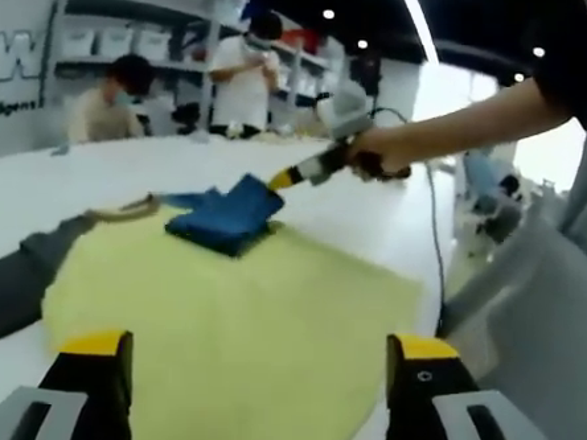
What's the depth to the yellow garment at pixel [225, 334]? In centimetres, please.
22.0 cm.
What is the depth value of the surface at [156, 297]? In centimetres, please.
23.7 cm.
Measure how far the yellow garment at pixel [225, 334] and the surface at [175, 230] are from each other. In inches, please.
7.2 in.
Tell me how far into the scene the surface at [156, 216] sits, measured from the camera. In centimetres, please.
39.2 cm.
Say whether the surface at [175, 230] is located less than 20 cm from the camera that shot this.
No.
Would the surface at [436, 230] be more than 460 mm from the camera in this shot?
Yes.
